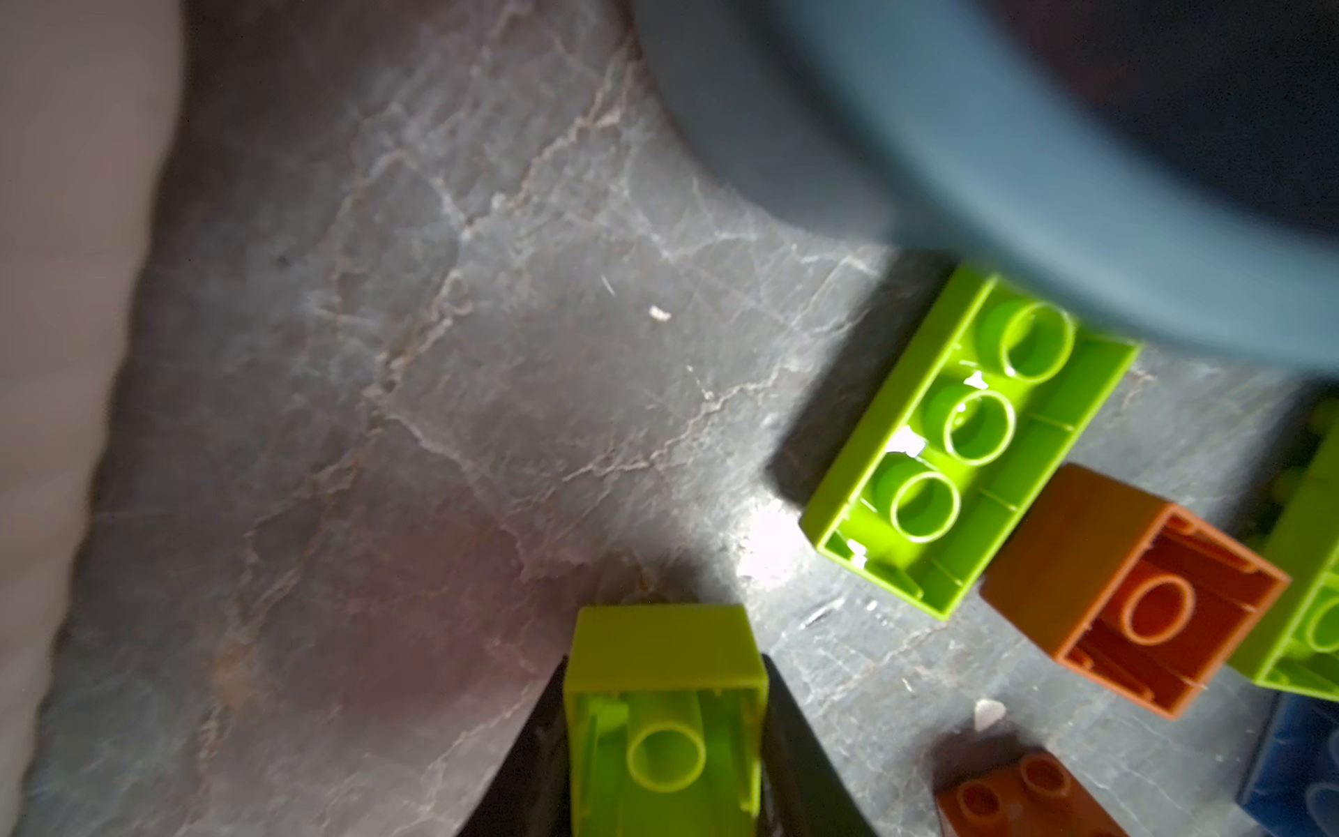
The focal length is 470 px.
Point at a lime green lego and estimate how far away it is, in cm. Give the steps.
Location: (997, 388)
Edges: (882, 386), (1041, 487)
Span in the image = sqrt((1041 - 882)**2 + (487 - 386)**2) = 188 px
Real span ~ 3.5 cm
Distance from the camera = focal length * real span / span in the image = 470 * 3.5 / 188 = 8.8 cm
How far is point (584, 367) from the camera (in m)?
0.09
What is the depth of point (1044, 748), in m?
0.12
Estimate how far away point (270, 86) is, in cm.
7.2
